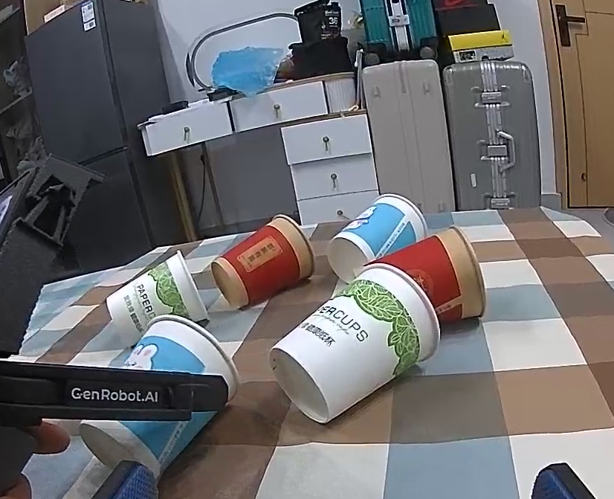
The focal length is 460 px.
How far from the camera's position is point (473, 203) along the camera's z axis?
1971mm

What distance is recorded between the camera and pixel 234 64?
2.036 meters

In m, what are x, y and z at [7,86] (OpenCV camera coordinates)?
(-1.849, -1.110, 2.262)

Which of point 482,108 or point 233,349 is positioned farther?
point 482,108

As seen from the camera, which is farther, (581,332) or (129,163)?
(129,163)

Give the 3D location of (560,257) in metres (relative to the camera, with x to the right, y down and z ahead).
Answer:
(0.270, -0.001, 0.438)

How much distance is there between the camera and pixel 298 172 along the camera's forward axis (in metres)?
2.118

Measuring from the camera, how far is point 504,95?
5.858ft

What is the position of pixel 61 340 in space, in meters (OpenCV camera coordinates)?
(-0.289, 0.093, 0.469)

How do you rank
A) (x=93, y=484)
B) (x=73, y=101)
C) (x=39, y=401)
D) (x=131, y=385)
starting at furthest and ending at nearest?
(x=73, y=101)
(x=93, y=484)
(x=131, y=385)
(x=39, y=401)

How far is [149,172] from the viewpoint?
7.331 ft

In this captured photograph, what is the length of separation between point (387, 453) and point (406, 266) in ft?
0.467

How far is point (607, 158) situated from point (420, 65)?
4.069 feet

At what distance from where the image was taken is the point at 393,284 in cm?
27.7

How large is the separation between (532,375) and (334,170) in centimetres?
186.5

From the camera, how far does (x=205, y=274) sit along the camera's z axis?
568 millimetres

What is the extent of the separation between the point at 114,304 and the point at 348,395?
0.265 meters

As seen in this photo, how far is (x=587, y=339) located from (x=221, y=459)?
277 millimetres

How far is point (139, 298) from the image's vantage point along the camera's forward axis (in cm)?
41.1

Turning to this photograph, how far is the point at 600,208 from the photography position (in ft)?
7.174

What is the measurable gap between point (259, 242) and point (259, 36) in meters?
2.108

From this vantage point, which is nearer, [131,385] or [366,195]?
[131,385]

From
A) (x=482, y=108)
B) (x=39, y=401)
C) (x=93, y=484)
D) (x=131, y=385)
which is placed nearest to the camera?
(x=39, y=401)
